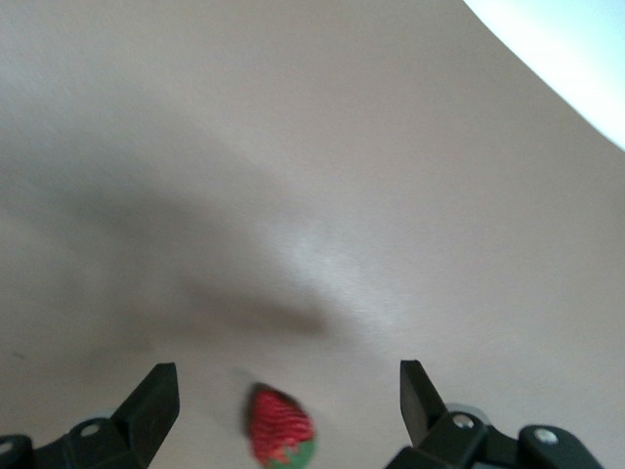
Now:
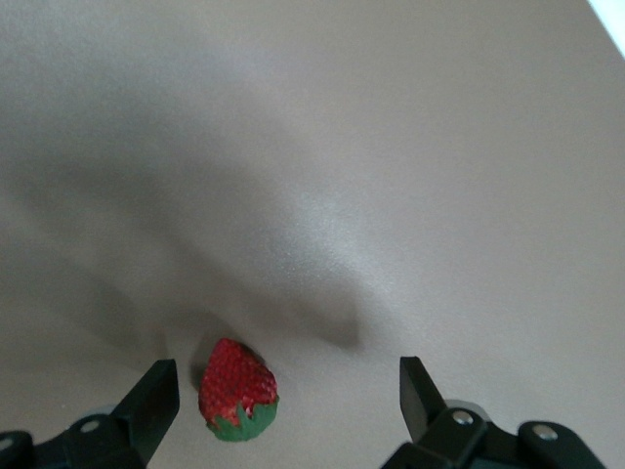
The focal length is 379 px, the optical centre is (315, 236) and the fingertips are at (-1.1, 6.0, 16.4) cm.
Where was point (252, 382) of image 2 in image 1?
[291, 424]
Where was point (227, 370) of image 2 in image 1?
[270, 418]
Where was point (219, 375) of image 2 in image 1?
[264, 423]
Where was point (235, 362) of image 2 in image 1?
[276, 411]
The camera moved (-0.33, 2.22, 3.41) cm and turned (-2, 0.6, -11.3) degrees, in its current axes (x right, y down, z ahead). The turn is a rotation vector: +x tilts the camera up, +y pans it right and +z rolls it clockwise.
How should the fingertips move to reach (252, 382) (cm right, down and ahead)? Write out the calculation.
Match in image 1: (291, 424)
Lens distortion: small, but the parallax is too slight for a reliable depth
Depth ≈ 14.5 cm
Right of the camera = (x − centre x) × depth ÷ focal length = (252 − 315) × 14.5 ÷ 379 = -2.4 cm
Down from the camera = (y − centre y) × depth ÷ focal length = (382 − 236) × 14.5 ÷ 379 = 5.6 cm
From the fingertips = (right, down, depth) − fingertips = (-2.4, 5.6, 14.5) − (-1.1, 6.0, 16.4) = (-1.3, -0.4, -1.9) cm
Is that point where the fingertips would close? yes
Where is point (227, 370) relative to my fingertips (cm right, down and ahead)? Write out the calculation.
Match in image 1: (270, 418)
Lens distortion: small, but the parallax is too slight for a reliable depth
Depth ≈ 14.6 cm
Right of the camera = (x − centre x) × depth ÷ focal length = (227 − 315) × 14.6 ÷ 379 = -3.4 cm
Down from the camera = (y − centre y) × depth ÷ focal length = (370 − 236) × 14.6 ÷ 379 = 5.2 cm
From the fingertips = (right, down, depth) − fingertips = (-3.4, 5.2, 14.6) − (-1.1, 6.0, 16.4) = (-2.3, -0.8, -1.8) cm
Is that point where the fingertips would close? maybe
